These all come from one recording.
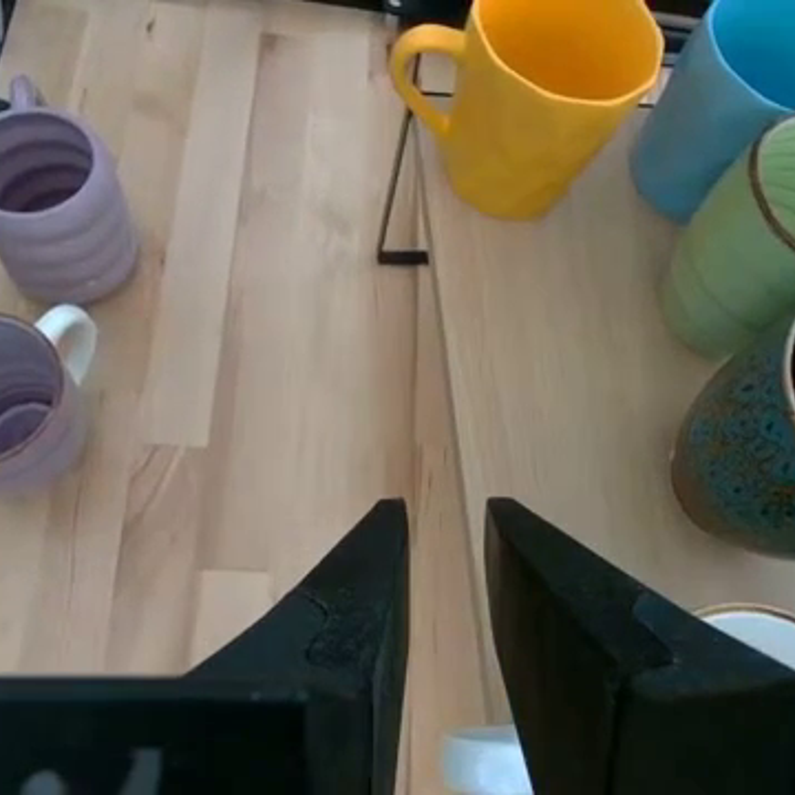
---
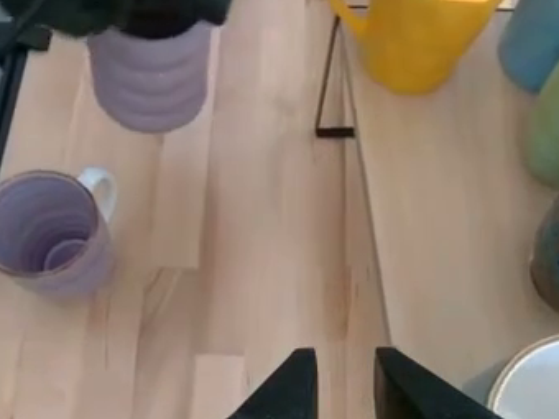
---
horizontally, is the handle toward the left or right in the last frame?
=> left
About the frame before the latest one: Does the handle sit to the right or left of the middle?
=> left
